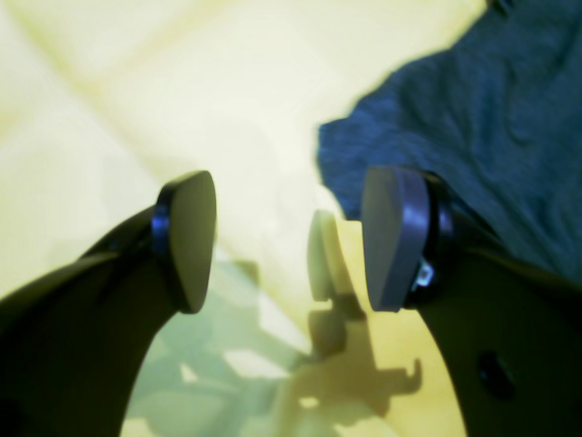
[INFO] the point at [336, 182] camera depth: 0.170 m
[INFO] depth at the point at [465, 18]: 0.199 m
[INFO] the point at [493, 116] minus the point at [96, 410] depth: 0.110 m
